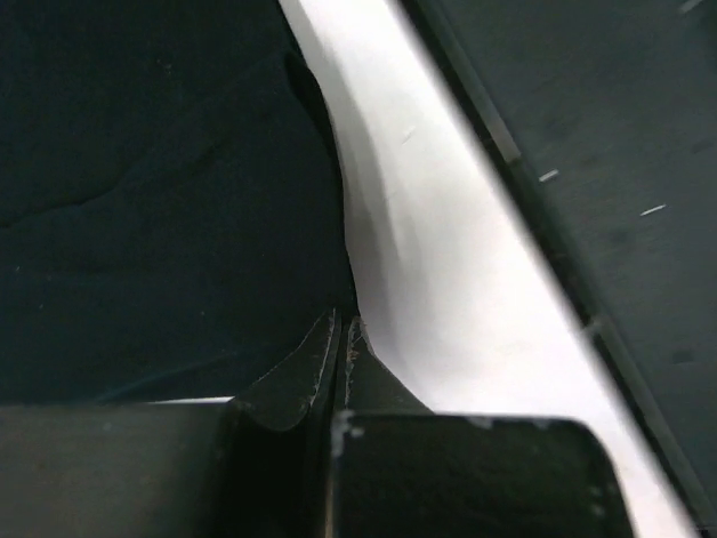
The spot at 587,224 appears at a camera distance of 151 millimeters.
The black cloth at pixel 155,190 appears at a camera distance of 184 millimeters.
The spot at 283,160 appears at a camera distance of 169 millimeters.
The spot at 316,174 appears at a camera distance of 167 millimeters.
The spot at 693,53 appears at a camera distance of 134 millimeters.
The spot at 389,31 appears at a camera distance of 155 millimeters.
